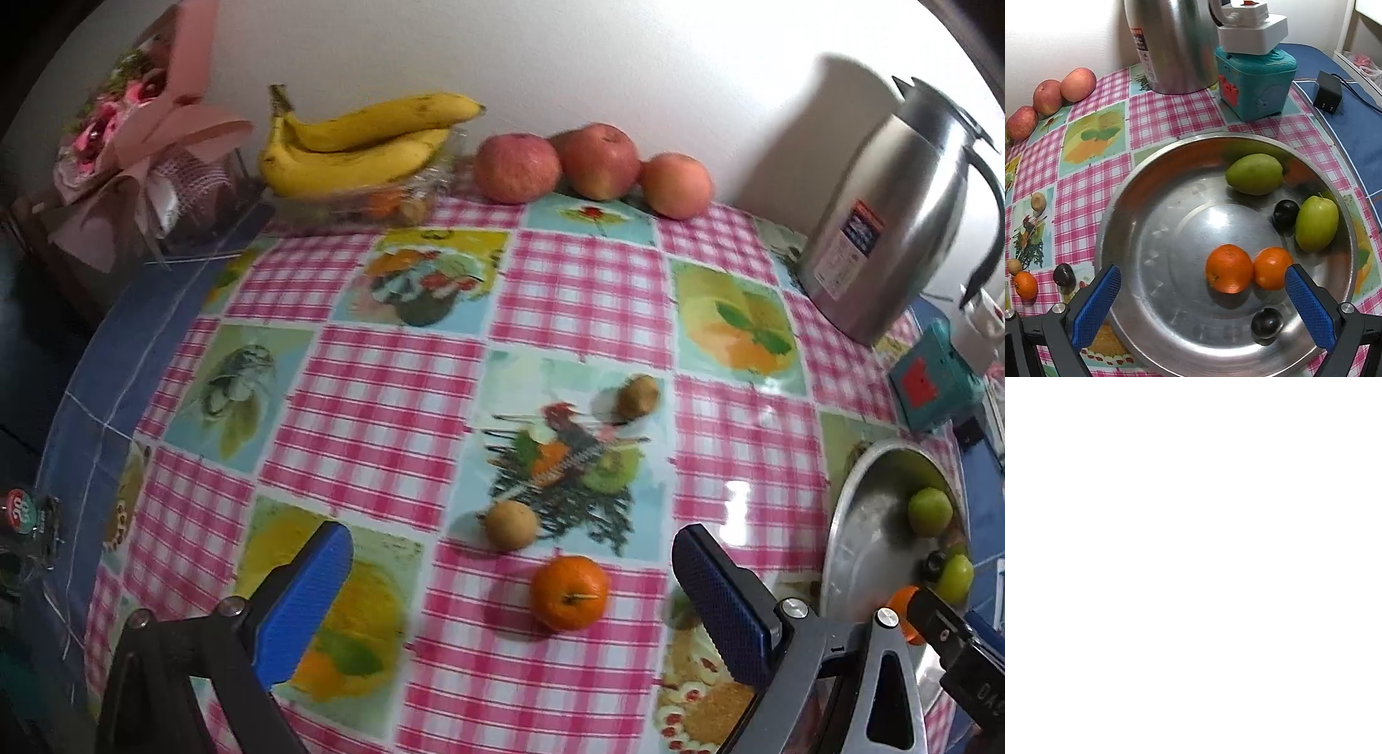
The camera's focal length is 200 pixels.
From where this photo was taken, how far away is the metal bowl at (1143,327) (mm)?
Approx. 146 mm
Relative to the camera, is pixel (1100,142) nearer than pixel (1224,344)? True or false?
False
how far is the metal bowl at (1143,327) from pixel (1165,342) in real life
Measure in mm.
Approx. 25 mm
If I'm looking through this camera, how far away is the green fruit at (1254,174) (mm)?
Approx. 178 mm
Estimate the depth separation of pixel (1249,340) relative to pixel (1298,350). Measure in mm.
Approx. 30 mm
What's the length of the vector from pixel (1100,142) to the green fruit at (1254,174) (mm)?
Approx. 220 mm
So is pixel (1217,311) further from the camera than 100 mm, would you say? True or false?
True
